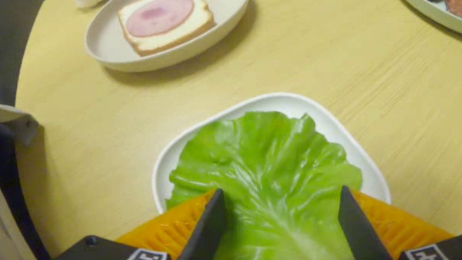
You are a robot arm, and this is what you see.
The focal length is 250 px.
Q: In the actual world, the white tray at (x=281, y=99) is how far from the green lettuce leaf at (x=268, y=192) (centimetres)?
A: about 8.6cm
Q: Can you tell how much farther the camera is from the white tray at (x=281, y=99) than from the spot at (x=252, y=235) (centimetres)?
A: about 5.4cm
Q: Which is the more distant of the green lettuce leaf at (x=268, y=192) and the spot at (x=307, y=89)?
A: the spot at (x=307, y=89)
Q: Next: the spot at (x=104, y=182) or the spot at (x=456, y=187), which is closer to the camera?
A: the spot at (x=456, y=187)
